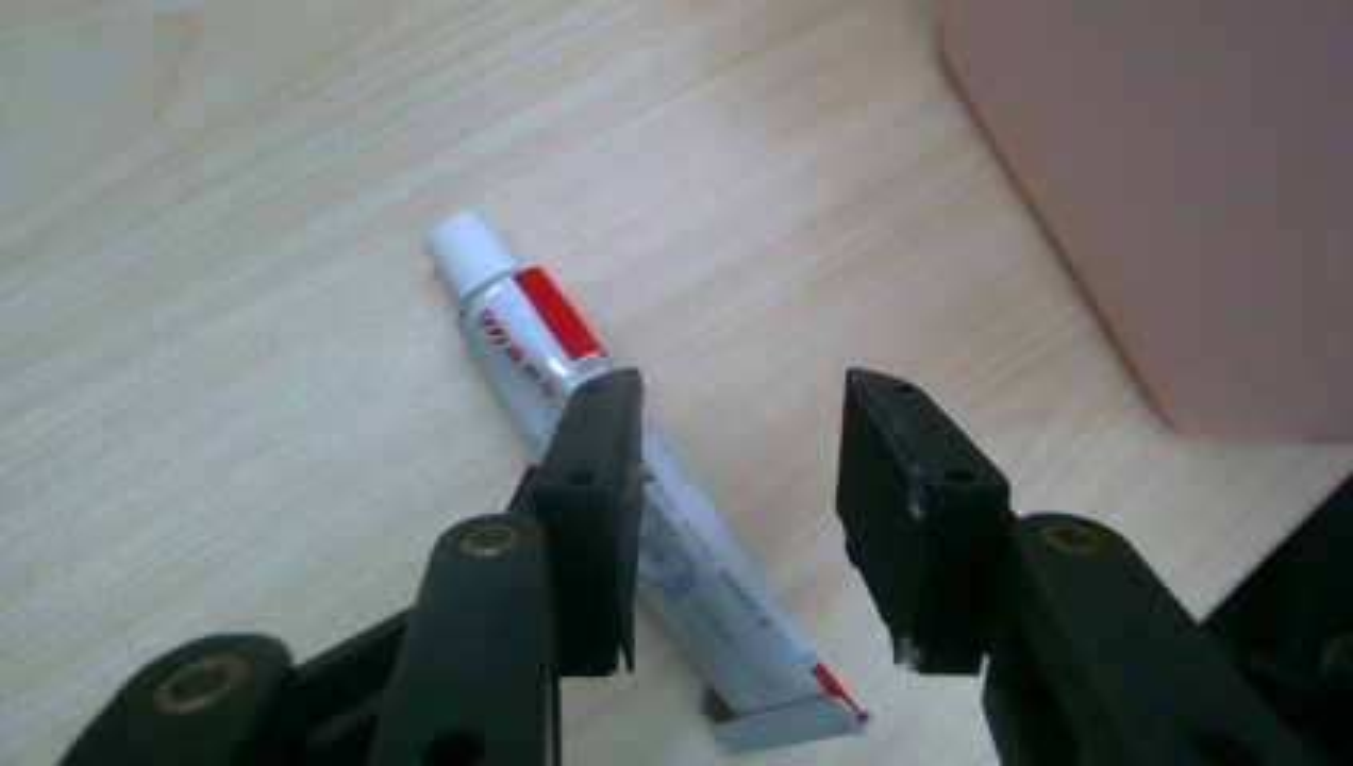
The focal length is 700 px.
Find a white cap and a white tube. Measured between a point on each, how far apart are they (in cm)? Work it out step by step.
White cap: at (470, 256), depth ≈ 13.9 cm
White tube: at (537, 352), depth ≈ 13.4 cm
Difference across the image ≈ 2.4 cm
Depth difference = 13.9 − 13.4 = 0.5 cm
Total distance = √(difference across the image² + depth difference²) = √(2.4² + 0.5²) = 2.5 cm
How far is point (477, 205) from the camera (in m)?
0.157
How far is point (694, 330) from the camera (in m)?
0.165
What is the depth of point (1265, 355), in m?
0.154
